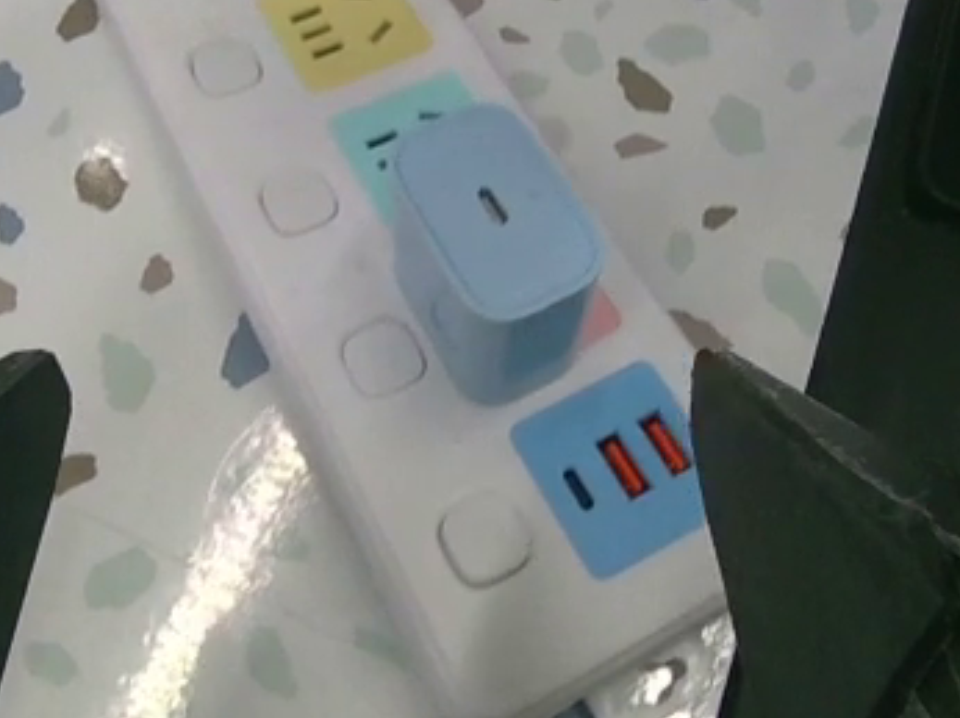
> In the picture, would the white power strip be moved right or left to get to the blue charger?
right
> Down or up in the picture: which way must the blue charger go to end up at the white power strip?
up
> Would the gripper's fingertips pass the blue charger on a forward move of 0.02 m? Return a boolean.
false
